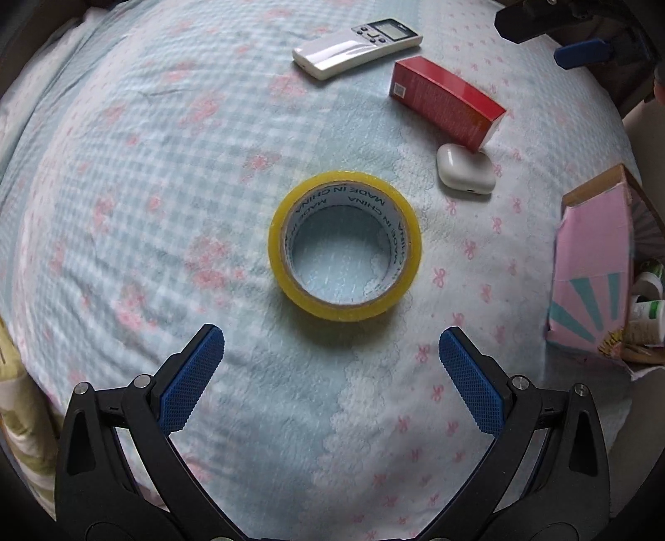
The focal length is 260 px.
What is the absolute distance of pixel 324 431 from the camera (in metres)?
0.16

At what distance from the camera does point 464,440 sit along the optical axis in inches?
6.22

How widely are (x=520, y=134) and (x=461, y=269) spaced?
0.597ft

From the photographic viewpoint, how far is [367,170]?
19.9 centimetres

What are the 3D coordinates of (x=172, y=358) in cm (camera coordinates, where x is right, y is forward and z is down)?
(-6.2, 7.9, 4.0)

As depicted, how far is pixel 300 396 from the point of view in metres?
0.17

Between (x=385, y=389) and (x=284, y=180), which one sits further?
(x=284, y=180)

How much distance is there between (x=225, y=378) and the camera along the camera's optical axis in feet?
0.54

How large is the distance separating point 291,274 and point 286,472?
0.17 metres

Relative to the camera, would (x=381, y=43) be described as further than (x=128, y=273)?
Yes

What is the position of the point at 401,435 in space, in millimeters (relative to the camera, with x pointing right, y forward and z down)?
(54, 161, 142)

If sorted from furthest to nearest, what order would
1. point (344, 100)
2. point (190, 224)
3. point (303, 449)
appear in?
1. point (344, 100)
2. point (190, 224)
3. point (303, 449)

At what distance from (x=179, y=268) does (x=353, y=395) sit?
167 mm

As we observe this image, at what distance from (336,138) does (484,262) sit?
0.16 m

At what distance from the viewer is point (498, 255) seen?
0.623 feet

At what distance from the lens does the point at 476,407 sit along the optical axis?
7.0 centimetres

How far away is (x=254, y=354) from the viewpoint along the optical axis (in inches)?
6.73

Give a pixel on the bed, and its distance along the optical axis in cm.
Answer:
(125, 175), 19.4 cm
